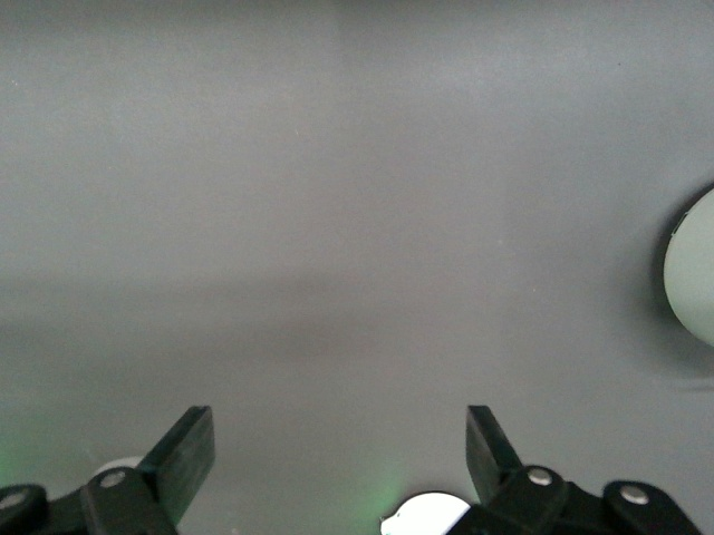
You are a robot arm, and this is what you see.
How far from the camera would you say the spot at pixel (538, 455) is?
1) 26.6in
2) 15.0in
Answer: 1
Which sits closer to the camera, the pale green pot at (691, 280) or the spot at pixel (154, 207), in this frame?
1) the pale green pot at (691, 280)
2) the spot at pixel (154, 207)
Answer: 1
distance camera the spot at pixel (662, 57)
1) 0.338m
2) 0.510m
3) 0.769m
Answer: 2
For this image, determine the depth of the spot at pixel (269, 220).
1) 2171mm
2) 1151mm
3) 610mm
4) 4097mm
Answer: 3
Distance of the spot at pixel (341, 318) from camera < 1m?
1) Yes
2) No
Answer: 1
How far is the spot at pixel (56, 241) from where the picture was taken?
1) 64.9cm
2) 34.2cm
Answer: 1
